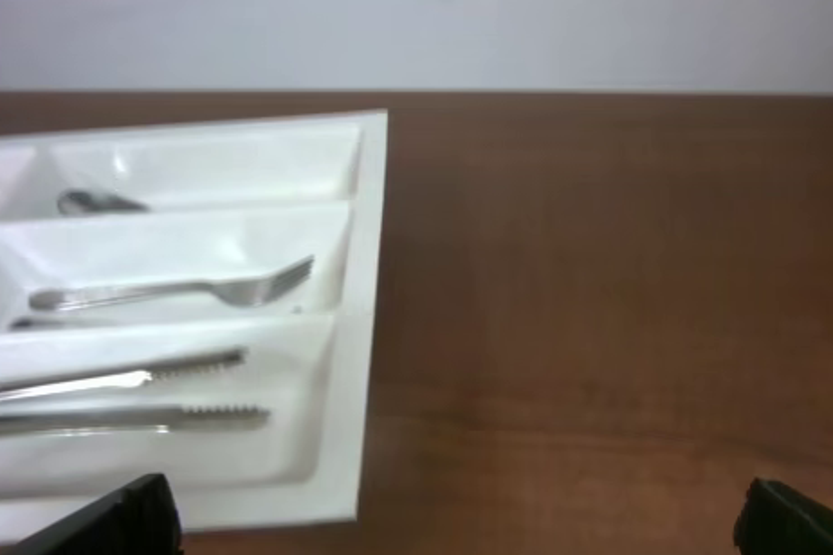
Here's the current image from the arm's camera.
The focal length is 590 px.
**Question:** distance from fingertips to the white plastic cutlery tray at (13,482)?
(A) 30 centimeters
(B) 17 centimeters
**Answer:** A

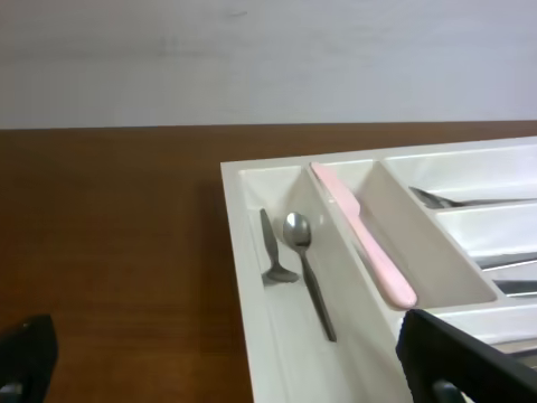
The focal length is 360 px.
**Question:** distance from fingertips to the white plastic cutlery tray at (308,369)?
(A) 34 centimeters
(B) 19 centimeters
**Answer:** B

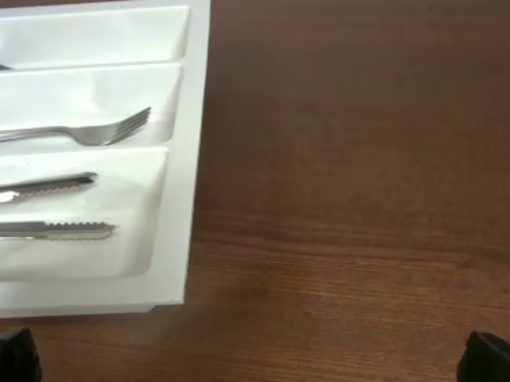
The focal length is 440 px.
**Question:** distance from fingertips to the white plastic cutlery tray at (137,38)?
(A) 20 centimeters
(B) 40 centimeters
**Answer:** B

